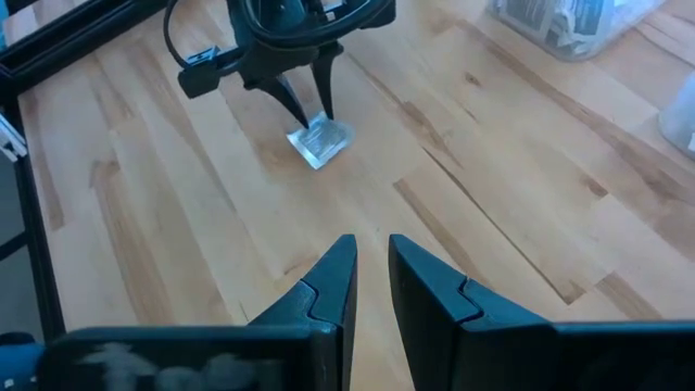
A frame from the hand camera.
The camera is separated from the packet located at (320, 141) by 34.6 cm.
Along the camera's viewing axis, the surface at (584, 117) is 30.4 cm out.
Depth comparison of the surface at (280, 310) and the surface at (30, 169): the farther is the surface at (30, 169).
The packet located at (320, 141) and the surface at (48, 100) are 38.2 cm apart.
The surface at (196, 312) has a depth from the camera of 30.0 cm.
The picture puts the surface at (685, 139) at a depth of 27.3 cm.
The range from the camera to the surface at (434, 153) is 31.8 cm.
